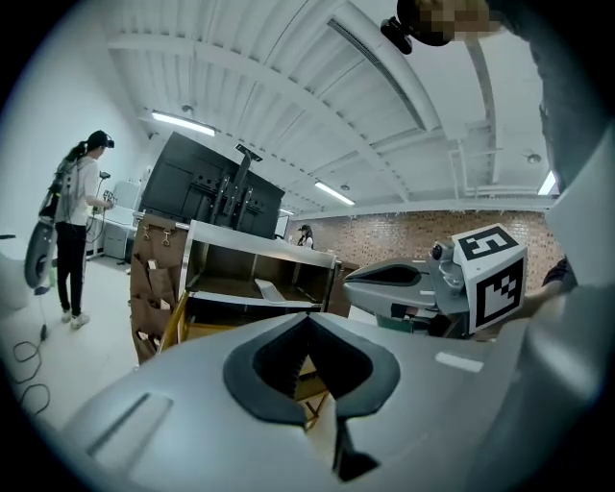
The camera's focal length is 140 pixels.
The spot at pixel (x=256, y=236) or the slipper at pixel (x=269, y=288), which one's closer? The spot at pixel (x=256, y=236)
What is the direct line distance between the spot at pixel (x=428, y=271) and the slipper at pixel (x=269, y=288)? 0.75 meters
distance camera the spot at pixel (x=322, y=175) 3.36 meters
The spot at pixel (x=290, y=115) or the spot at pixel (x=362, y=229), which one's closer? The spot at pixel (x=290, y=115)
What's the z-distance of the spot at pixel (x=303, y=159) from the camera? 2.91 meters
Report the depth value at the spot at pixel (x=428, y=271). 0.13 meters
